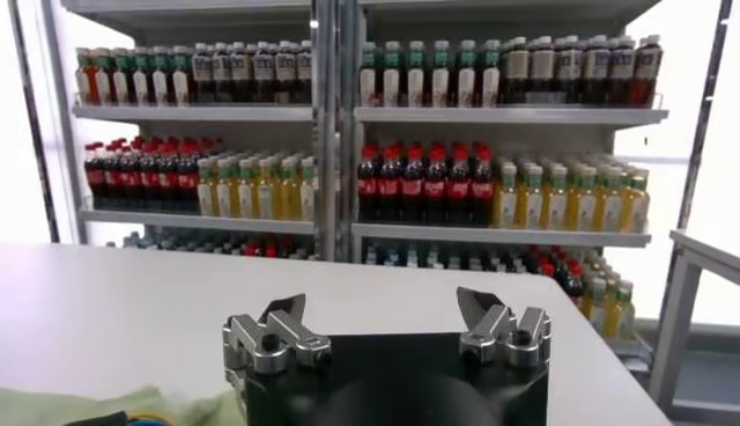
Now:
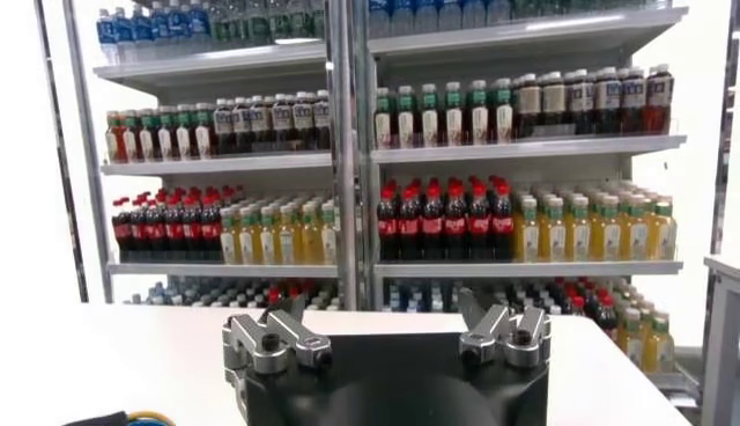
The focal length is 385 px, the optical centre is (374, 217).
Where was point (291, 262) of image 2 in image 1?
[269, 216]
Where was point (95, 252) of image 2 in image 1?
[67, 197]
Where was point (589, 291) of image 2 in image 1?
[560, 261]
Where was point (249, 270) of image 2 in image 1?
[226, 223]
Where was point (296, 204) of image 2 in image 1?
[276, 158]
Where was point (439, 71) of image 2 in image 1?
[429, 28]
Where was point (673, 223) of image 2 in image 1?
[646, 198]
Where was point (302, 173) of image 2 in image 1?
[284, 128]
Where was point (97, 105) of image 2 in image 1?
[66, 41]
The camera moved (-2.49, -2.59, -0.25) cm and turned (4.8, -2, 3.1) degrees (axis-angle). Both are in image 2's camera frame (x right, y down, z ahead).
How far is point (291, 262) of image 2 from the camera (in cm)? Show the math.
Same point in image 1: (269, 216)
Lens distortion: small
With the camera's turn undone = (269, 216) rotated by (-4.8, 2, -3.1) degrees = (284, 253)
Shift in y = 253 - 262 = -9 px, too small to triangulate
Depth ≈ 127.1 cm
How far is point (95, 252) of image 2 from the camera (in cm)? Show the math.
Same point in image 1: (67, 197)
Lens distortion: small
With the camera's turn undone = (67, 197) rotated by (-4.8, 2, -3.1) degrees = (88, 245)
Shift in x = 88 - 95 = -7 px, too small to triangulate
Depth ≈ 213.8 cm
